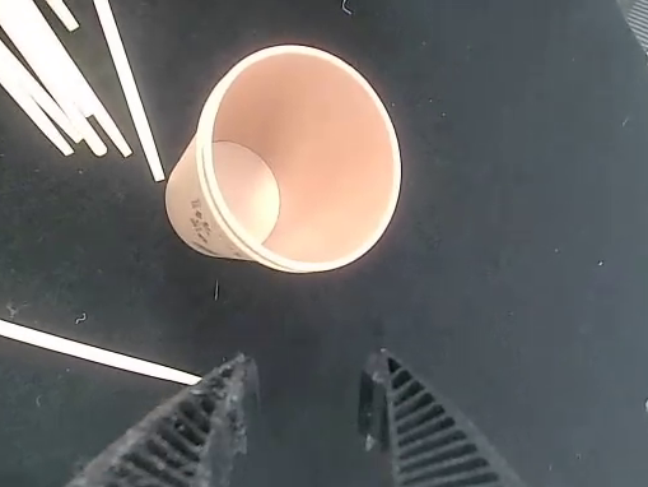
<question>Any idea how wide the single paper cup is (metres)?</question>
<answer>0.078</answer>
